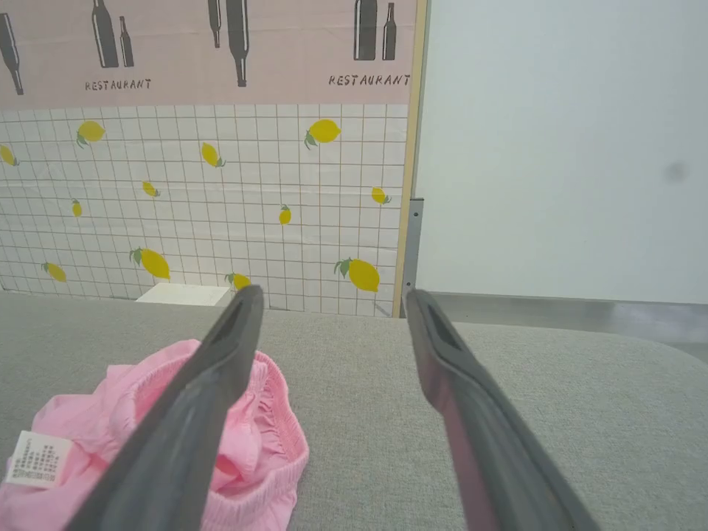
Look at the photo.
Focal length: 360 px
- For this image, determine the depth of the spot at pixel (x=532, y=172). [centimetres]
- 97.9 centimetres
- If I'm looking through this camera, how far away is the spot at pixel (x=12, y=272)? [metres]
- 1.020 metres
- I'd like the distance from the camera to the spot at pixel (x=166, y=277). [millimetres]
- 991 millimetres
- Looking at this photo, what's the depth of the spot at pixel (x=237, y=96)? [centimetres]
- 80.0 centimetres
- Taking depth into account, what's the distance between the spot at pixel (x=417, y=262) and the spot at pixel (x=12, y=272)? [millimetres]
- 1253 millimetres
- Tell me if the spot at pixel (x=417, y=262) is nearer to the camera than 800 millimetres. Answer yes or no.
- no
